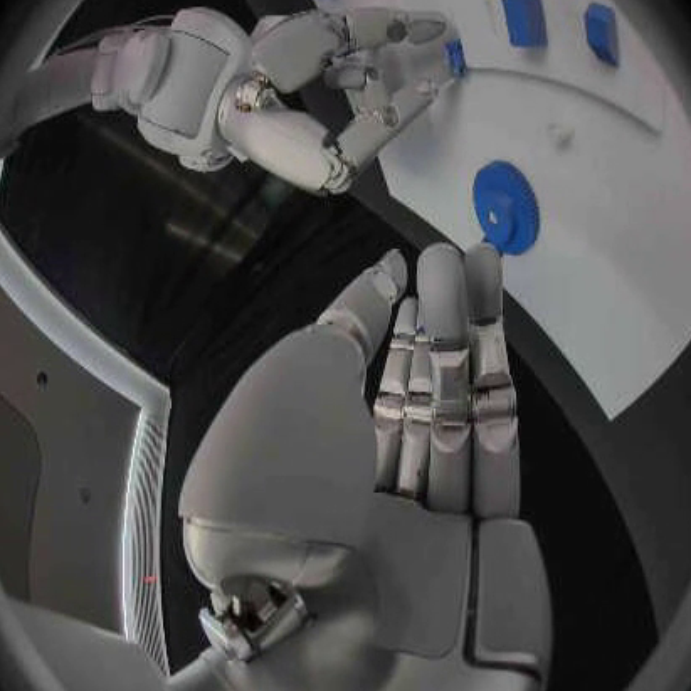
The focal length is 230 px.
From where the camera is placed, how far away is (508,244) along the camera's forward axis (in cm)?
14.1

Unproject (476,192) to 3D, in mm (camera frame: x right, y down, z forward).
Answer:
(103, -99, 148)

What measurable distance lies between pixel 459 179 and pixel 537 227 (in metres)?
0.088

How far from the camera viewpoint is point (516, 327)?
0.214m

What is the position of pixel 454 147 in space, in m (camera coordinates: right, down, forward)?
(0.094, -0.140, 0.157)

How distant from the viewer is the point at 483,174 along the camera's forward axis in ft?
0.438

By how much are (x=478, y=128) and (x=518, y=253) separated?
0.082 m

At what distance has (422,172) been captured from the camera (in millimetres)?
228

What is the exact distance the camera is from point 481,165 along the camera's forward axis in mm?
142

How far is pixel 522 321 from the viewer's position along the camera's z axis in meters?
0.201

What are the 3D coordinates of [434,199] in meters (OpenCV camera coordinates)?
(0.106, -0.142, 0.242)

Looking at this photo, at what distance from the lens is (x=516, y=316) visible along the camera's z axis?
0.205m

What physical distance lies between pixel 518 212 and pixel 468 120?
2.71 inches

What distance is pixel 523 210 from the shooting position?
0.379 feet

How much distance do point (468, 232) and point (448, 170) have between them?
6.0 cm

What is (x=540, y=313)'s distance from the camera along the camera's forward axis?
16.4 centimetres
